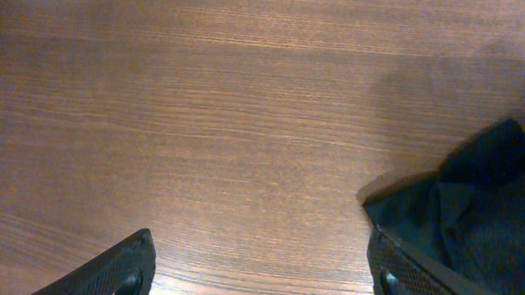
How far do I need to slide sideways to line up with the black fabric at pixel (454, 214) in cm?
right 19.5cm

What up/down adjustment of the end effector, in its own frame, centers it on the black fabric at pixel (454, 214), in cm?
down 10.5cm

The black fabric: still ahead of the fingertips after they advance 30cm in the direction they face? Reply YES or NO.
NO

